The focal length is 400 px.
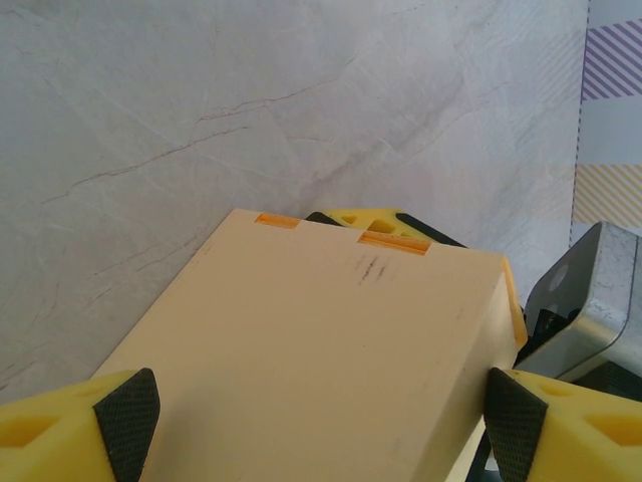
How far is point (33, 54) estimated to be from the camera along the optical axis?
0.102 meters

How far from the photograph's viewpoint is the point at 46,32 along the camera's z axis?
0.338ft

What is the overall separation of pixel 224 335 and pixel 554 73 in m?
0.436

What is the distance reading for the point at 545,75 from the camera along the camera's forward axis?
0.378 meters

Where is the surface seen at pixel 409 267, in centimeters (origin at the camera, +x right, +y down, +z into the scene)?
(2.4, 0.7, 10.2)

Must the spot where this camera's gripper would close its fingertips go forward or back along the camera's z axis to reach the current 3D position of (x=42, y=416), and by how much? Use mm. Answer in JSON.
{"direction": "back", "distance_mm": 24}

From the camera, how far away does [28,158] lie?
104 millimetres

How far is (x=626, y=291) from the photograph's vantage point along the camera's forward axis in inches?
3.82

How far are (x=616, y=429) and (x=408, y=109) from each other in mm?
189

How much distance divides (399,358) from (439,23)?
0.728ft

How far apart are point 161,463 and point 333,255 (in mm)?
68

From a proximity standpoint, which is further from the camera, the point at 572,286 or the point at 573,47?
the point at 573,47

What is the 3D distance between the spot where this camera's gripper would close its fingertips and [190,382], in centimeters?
3.6

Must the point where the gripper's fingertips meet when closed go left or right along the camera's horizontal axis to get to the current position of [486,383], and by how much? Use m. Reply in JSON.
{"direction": "right", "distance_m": 0.040}

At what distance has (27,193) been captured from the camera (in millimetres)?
105

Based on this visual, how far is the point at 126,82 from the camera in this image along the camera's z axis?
0.118 meters

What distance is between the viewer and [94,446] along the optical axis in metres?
0.069

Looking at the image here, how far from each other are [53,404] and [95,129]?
78mm

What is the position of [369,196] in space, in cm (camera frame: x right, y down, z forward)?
(2.9, -2.4, 21.0)

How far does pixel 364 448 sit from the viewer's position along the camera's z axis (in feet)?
0.256

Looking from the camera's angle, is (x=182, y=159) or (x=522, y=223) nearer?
(x=182, y=159)

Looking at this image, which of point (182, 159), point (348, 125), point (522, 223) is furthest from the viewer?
point (522, 223)

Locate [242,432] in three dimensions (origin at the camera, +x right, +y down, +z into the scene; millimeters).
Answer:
(-17, 43, 90)

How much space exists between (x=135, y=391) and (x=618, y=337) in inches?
4.28

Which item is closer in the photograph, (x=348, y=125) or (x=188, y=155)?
(x=188, y=155)

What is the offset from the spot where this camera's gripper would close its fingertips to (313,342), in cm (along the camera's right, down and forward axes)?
(-0.1, -1.0, 0.5)

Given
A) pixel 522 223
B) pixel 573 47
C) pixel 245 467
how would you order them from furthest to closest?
1. pixel 573 47
2. pixel 522 223
3. pixel 245 467
